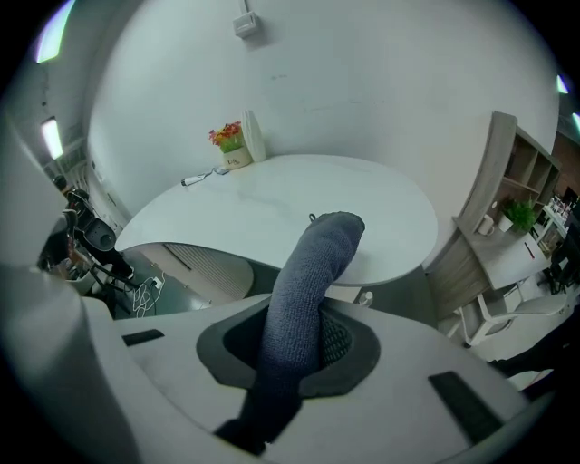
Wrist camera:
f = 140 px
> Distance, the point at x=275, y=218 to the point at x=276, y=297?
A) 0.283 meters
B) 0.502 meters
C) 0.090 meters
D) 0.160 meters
D
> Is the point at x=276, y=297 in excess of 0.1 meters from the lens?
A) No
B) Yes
A
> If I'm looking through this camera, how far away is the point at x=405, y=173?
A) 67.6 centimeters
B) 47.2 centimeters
B
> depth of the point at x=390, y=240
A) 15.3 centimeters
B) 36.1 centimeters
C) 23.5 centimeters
A
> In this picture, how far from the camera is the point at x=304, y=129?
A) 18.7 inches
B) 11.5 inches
A
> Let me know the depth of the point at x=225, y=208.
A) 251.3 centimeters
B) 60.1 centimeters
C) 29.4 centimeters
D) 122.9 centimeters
C
